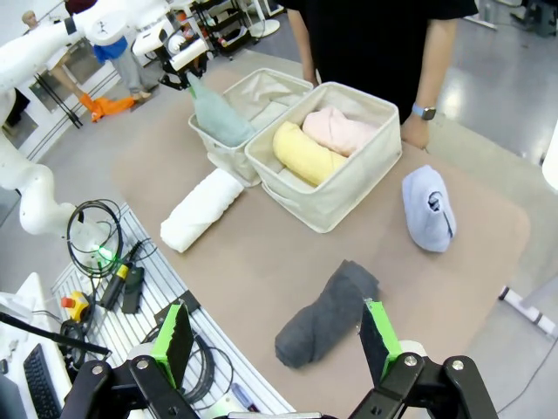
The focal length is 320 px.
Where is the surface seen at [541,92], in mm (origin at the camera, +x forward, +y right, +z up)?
(1718, 2036, 965)

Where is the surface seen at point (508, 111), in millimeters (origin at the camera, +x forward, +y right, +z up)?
(1721, 1592, 731)

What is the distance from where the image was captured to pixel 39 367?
72.1cm

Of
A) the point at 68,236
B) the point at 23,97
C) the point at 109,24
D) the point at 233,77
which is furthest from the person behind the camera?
the point at 23,97

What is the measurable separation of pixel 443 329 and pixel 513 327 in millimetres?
1094

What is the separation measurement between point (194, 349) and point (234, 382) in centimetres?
13.9

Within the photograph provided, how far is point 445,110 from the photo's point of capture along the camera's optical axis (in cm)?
187.6

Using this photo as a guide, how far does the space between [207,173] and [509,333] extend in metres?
1.46

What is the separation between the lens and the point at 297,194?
567 millimetres

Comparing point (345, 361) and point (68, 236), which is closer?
point (345, 361)

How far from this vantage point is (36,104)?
304.7 cm

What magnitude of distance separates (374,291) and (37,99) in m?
4.44

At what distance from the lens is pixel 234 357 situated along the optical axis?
0.71 metres

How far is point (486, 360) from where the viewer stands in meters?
1.12

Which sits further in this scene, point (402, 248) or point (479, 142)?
point (479, 142)

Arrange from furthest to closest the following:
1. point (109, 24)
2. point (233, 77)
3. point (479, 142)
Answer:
1. point (479, 142)
2. point (233, 77)
3. point (109, 24)

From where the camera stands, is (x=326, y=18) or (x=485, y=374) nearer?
(x=326, y=18)

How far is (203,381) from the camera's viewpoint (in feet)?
2.27

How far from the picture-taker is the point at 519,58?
1950 mm

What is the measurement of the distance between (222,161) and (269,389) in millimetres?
573

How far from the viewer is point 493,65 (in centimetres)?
198.4

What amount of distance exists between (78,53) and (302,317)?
13.716 feet

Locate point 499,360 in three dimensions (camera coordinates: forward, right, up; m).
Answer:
(1.095, 0.997, -0.654)
